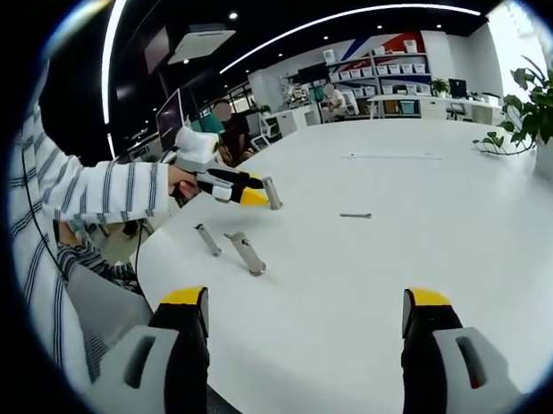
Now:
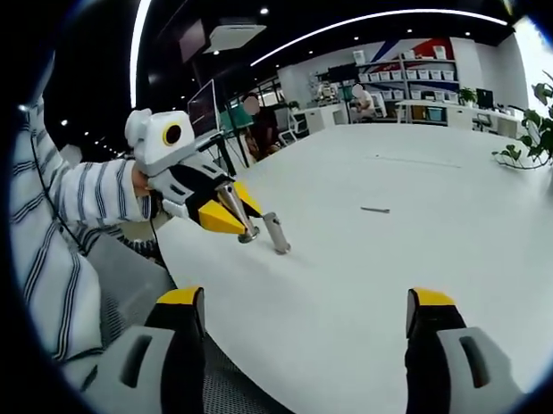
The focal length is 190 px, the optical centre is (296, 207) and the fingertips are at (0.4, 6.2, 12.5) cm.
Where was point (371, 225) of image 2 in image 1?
[351, 232]
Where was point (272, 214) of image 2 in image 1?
[241, 234]
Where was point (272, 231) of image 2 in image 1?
[243, 252]
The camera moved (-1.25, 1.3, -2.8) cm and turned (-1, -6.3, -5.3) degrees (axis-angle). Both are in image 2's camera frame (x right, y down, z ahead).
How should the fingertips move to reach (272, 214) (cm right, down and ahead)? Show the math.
Match in image 1: (241, 234)
Lens distortion: too large to triangulate
Depth by eye ≈ 25.8 cm
Right of the camera = (x − centre x) × depth ÷ focal length = (272 − 296) × 25.8 ÷ 190 = -3.3 cm
Down from the camera = (y − centre y) × depth ÷ focal length = (214 − 207) × 25.8 ÷ 190 = 1.0 cm
From the fingertips = (right, down, depth) − fingertips = (-3.3, 1.0, 25.8) − (0.4, 6.2, 12.5) = (-3.7, -5.2, 13.3) cm
Would the fingertips close on that exact spot? no
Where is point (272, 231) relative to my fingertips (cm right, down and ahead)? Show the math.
Match in image 1: (243, 252)
Lens distortion: too large to triangulate
Depth by eye ≈ 26.2 cm
Right of the camera = (x − centre x) × depth ÷ focal length = (272 − 296) × 26.2 ÷ 190 = -3.3 cm
Down from the camera = (y − centre y) × depth ÷ focal length = (231 − 207) × 26.2 ÷ 190 = 3.3 cm
From the fingertips = (right, down, depth) − fingertips = (-3.3, 3.3, 26.2) − (0.4, 6.2, 12.5) = (-3.7, -2.9, 13.7) cm
Would the fingertips close on that exact spot? no
